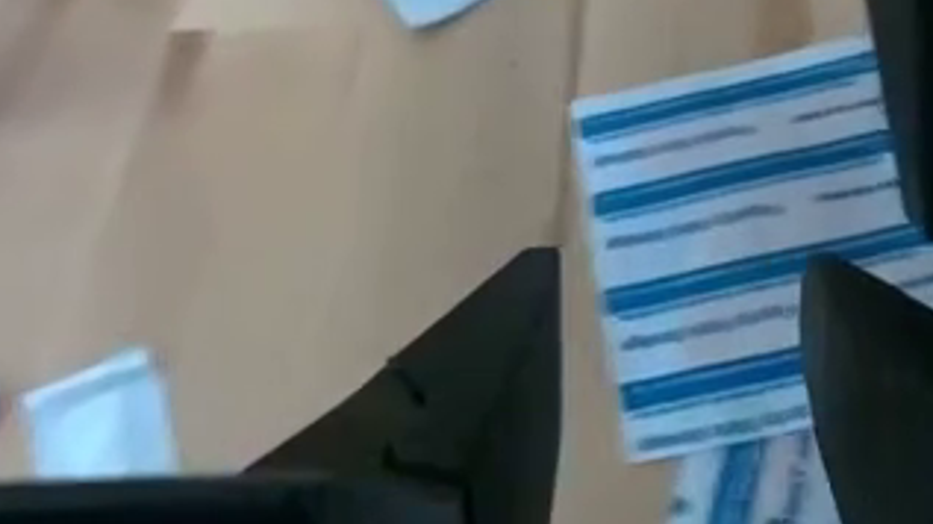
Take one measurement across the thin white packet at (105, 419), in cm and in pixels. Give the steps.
Actual span ≈ 2.3 cm
Endpoints: (34, 433), (167, 407)
Span in pixels = sqrt((167 - 34)^2 + (433 - 407)^2) = 136 px
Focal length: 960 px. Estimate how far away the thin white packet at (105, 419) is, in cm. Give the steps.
Depth = focal length * actual span / span in pixels = 960 * 2.3 / 136 = 16.2 cm
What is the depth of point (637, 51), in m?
0.18
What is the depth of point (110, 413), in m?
0.15
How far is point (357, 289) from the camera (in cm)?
16.2
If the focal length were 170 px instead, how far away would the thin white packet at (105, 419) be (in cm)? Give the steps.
Depth = focal length * actual span / span in pixels = 170 * 2.3 / 136 = 2.9 cm
